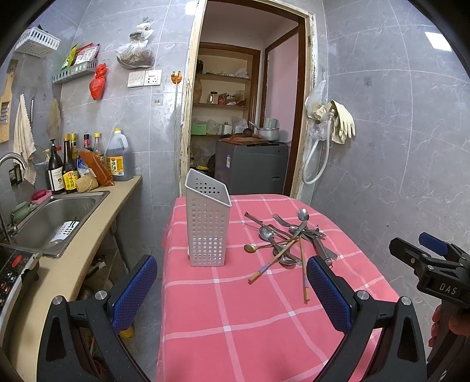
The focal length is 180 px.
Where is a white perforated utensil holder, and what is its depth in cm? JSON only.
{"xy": [207, 227], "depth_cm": 30.7}
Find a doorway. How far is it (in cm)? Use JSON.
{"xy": [243, 123], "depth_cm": 200.1}
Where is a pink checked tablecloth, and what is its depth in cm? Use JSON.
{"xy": [235, 317], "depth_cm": 23.3}
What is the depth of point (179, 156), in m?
0.867
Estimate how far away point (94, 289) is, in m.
0.541
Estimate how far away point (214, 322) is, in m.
0.223
